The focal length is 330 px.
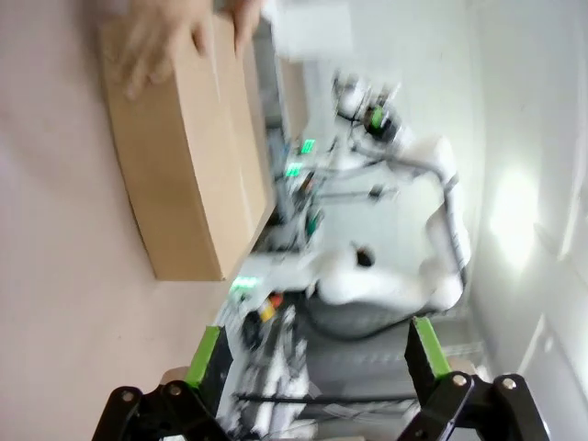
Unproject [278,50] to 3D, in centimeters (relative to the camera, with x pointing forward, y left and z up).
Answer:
(171.2, 8.5, 99.4)

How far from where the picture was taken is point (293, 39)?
1888 millimetres

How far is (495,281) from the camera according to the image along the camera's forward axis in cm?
265.9

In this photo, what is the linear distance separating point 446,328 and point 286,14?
3188 mm

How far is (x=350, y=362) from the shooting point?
117.25 inches

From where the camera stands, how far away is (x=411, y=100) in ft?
9.033

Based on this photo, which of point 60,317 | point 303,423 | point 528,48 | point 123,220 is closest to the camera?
point 60,317

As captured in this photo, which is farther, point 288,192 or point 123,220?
point 288,192

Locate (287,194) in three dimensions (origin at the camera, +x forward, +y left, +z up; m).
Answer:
(2.011, 0.041, 0.189)

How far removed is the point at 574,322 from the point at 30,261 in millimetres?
2323

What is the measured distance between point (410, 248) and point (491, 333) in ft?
4.043

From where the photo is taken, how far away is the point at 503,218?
96.65 inches

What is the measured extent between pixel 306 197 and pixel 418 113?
1403 millimetres

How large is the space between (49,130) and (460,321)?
12.228 feet

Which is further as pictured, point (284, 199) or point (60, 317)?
point (284, 199)

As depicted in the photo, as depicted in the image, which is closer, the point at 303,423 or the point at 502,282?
the point at 303,423

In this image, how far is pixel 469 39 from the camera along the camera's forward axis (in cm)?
235.0

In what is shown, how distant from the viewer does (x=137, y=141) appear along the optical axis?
0.343 meters

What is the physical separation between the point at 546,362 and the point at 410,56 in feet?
8.856

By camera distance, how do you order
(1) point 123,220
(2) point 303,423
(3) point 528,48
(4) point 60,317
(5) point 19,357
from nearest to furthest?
1. (5) point 19,357
2. (4) point 60,317
3. (1) point 123,220
4. (2) point 303,423
5. (3) point 528,48

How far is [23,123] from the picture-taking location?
8.49 inches

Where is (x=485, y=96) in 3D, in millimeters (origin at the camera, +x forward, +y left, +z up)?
(2469, -1703, 1143)

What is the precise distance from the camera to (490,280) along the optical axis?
2787 millimetres
